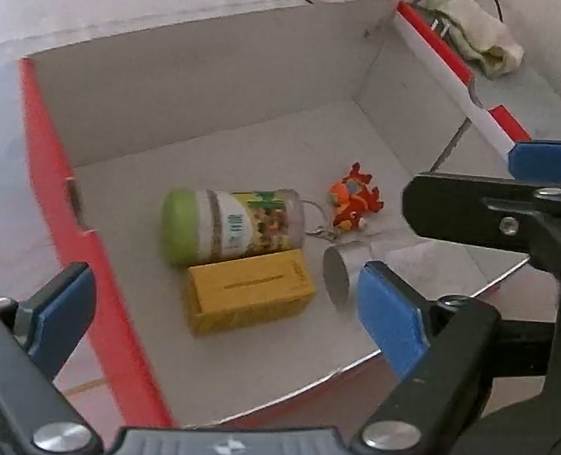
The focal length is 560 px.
Give an estimate of the distance between the surface at (150, 285) and the surface at (138, 93). Answer in inches. 5 in
Now determine: the surface at (353, 191) or the surface at (138, 93), which is farther from the camera? the surface at (353, 191)
Now determine: the surface at (352, 117) or the surface at (122, 45), which is farther from the camera? the surface at (352, 117)
